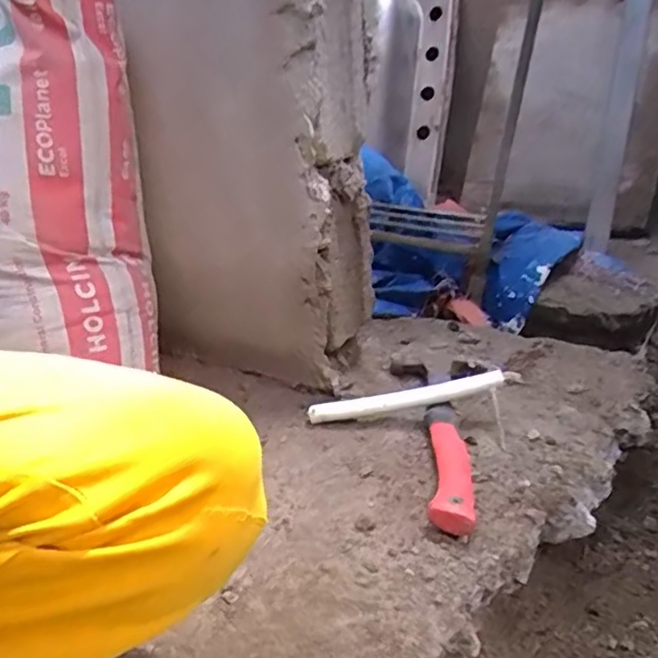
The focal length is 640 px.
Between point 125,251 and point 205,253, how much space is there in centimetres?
11.1

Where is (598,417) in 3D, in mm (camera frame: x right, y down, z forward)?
(314, 103, 741)

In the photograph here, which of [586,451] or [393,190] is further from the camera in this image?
[393,190]

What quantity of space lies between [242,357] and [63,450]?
52.0 cm

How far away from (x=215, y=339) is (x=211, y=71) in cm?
34.2

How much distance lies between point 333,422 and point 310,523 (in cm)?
17.2

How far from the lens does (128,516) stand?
33.3cm

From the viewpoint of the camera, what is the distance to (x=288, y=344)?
2.657 feet

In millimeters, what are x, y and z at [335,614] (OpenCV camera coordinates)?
(5, 230, 511)

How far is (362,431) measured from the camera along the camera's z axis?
74.1 centimetres

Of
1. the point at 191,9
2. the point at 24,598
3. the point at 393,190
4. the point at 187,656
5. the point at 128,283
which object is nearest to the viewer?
the point at 24,598

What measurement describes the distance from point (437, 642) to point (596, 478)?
0.265 meters

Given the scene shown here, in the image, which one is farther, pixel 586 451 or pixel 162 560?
pixel 586 451

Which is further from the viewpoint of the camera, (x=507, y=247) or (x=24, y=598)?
(x=507, y=247)

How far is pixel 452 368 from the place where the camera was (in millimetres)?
820

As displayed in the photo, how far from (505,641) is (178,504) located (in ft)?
1.212

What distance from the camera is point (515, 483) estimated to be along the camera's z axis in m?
0.643

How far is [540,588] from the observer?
24.77 inches

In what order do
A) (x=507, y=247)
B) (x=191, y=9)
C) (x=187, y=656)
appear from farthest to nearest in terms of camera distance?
(x=507, y=247), (x=191, y=9), (x=187, y=656)

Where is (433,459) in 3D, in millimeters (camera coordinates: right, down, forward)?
(114, 141, 687)

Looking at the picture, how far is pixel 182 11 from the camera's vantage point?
68.8cm

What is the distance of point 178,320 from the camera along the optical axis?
2.909 feet

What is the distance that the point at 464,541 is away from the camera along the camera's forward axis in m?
0.568
